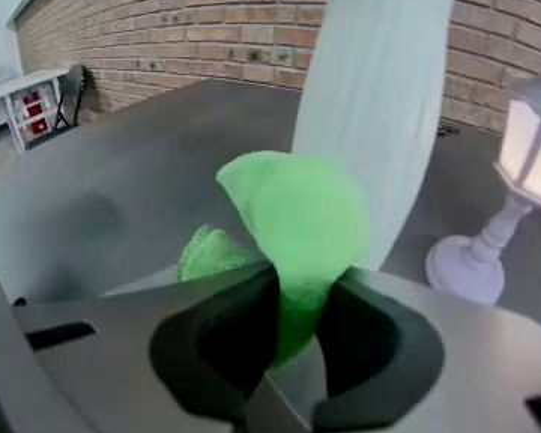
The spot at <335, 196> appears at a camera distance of 0.10 meters.
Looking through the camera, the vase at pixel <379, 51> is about 0.07 meters away.
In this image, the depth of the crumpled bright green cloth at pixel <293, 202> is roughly 0.10 meters.
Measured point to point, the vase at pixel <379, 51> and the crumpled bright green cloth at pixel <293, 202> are 0.08 meters apart.
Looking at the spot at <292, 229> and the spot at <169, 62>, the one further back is the spot at <169, 62>.
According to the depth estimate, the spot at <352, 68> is 0.08 meters from the camera.
